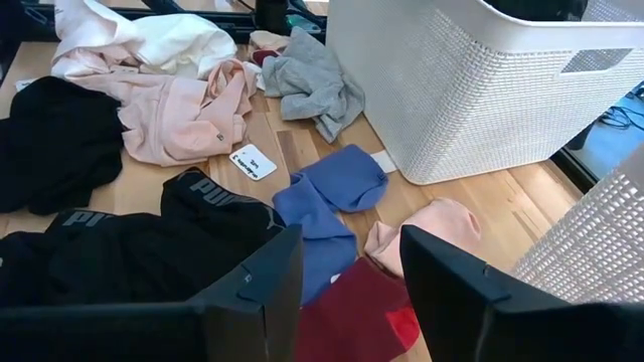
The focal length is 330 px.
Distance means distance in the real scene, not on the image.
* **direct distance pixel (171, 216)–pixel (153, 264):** 5.8 cm
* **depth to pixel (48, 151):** 31.8 cm
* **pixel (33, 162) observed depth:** 30.9 cm
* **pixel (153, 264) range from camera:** 25.9 cm
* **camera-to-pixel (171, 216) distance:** 30.5 cm
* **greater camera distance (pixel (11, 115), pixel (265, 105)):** pixel (265, 105)
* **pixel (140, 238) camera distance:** 26.9 cm
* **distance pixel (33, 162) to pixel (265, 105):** 26.6 cm
